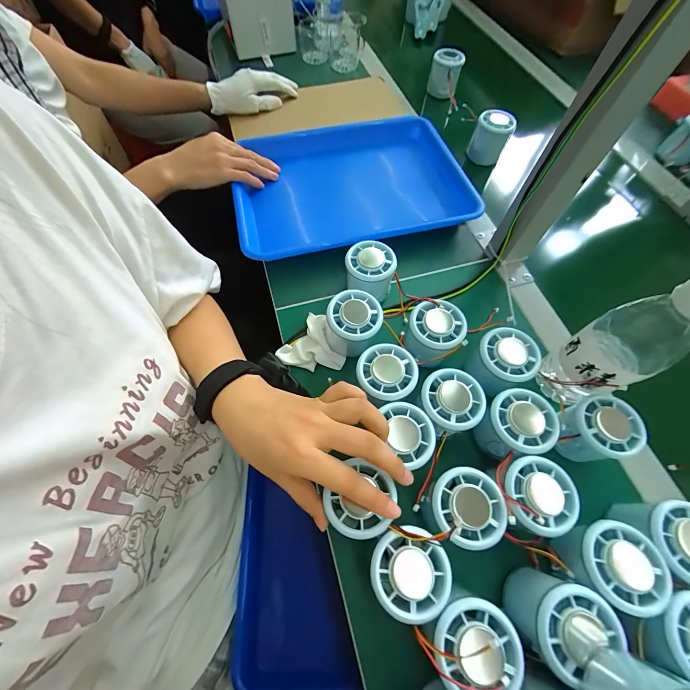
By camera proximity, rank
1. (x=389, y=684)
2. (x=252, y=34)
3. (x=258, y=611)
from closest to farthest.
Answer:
(x=389, y=684), (x=258, y=611), (x=252, y=34)

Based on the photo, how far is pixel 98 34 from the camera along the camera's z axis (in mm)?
859

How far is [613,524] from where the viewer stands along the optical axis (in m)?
0.24

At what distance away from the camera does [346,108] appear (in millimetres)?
690

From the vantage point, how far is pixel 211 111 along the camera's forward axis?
0.56 metres

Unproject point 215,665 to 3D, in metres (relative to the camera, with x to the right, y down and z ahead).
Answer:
(-0.138, 0.341, 0.336)

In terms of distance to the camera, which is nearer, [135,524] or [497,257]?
[135,524]

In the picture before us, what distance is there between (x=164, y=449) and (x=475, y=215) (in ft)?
1.48

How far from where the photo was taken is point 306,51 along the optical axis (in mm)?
665

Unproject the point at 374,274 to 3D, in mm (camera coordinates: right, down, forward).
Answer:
(33, -78, 349)

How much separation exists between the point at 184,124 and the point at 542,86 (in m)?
0.75

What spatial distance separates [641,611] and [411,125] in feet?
2.07

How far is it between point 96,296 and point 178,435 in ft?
0.43

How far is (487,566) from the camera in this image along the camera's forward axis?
278 mm

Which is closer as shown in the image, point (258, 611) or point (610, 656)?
point (610, 656)

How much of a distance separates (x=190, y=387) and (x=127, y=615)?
22.4cm

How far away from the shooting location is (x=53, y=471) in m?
0.19

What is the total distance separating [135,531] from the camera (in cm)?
25.8

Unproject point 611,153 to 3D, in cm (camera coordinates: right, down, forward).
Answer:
(51.3, -36.8, 60.7)

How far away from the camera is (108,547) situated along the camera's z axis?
0.23 meters

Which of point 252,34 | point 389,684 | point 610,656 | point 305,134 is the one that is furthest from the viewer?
point 252,34

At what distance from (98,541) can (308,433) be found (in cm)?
16.1

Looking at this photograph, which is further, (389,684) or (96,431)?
(389,684)
